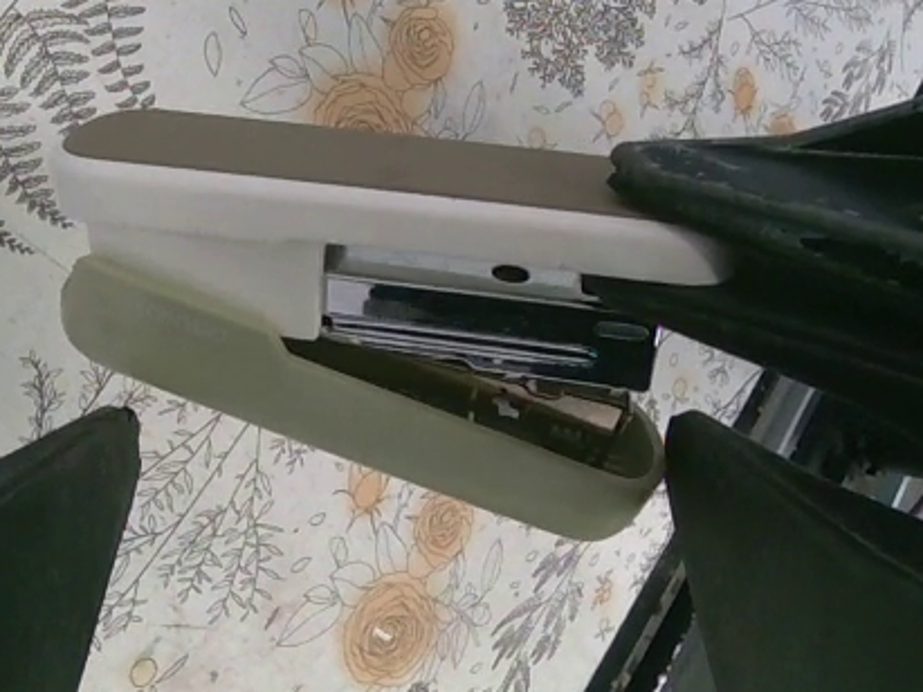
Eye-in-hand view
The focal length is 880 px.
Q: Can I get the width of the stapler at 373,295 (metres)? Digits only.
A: 0.052
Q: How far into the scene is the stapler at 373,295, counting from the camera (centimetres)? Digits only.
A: 13.5
